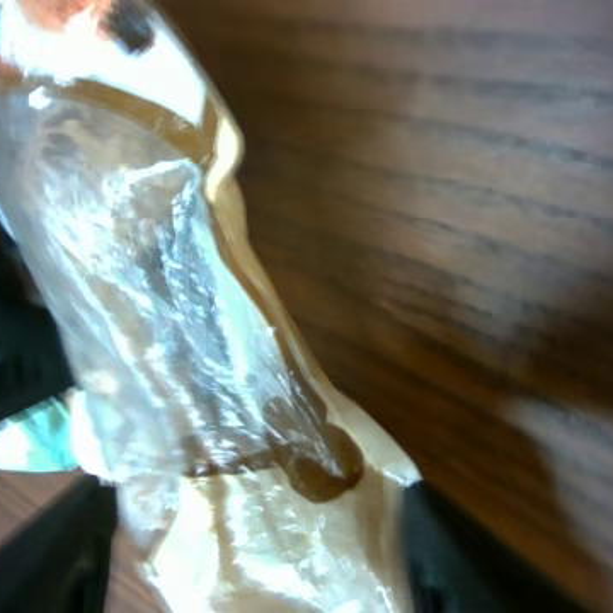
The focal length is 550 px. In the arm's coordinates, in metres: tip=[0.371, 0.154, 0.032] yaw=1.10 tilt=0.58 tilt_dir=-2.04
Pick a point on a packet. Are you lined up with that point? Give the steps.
Packet: pixel (261, 474)
Spot straight below the gripper: (332, 435)
Gap right in the image ≈ -0.012 m
Gap up in the image ≈ -0.010 m
Image right, in the arm's axes = (cos(yaw), sin(yaw)) = (cos(1.10), sin(1.10)) = (0.454, 0.891)
Image up, in the arm's axes = (-sin(yaw), cos(yaw)) = (-0.891, 0.454)
Move = gap right · image right + gap up · image up = -0.012 · (0.454, 0.891) + (-0.010) · (-0.891, 0.454) = (0.003, -0.015) m
Goal = tip + move = (0.371, 0.154) + (0.003, -0.015) = (0.374, 0.139) m
Distance to move = √(0.003² + (-0.015)²) = 0.015 m
Lined up (within 0.02 m)? 0.015 < 0.02, so yes
